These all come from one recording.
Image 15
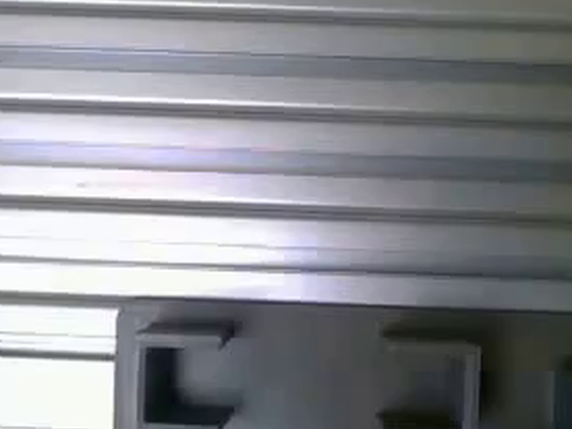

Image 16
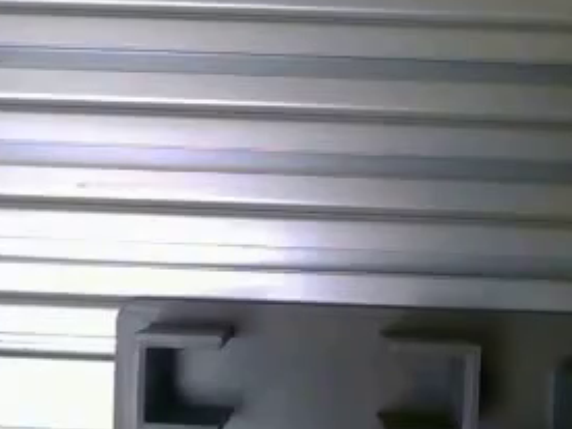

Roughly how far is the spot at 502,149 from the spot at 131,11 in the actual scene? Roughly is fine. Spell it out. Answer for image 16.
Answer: Six inches
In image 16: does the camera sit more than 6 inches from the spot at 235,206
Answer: Yes
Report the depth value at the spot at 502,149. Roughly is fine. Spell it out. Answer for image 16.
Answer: Thirteen inches
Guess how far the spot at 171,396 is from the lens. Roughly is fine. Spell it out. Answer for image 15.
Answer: Thirteen inches
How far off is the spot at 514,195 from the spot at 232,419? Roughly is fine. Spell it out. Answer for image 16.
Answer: Six inches
